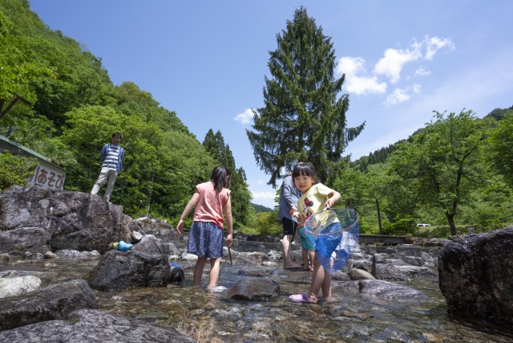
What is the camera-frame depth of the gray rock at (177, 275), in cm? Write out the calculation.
Edge pixels: (176, 266), (176, 283)
Actual span across the line of sight: about 27.7 cm
Span in the image = 283 - 266 = 17 px
Focal length: about 300 px
Distance = focal length * actual span / span in the image = 300 * 27.7 / 17 = 488.8 cm
